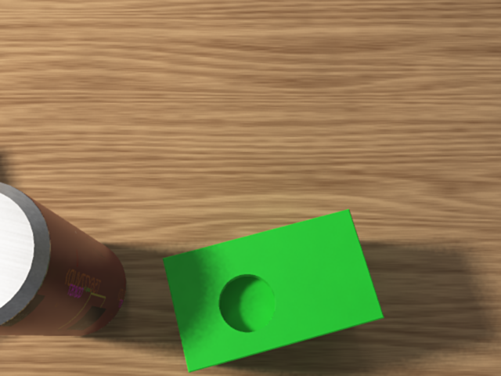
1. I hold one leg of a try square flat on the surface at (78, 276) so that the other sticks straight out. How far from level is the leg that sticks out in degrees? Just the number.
0
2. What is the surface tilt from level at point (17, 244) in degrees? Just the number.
0
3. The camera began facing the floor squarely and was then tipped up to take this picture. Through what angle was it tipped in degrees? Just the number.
15
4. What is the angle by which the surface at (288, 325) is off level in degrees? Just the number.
0
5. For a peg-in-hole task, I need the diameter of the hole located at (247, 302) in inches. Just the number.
1
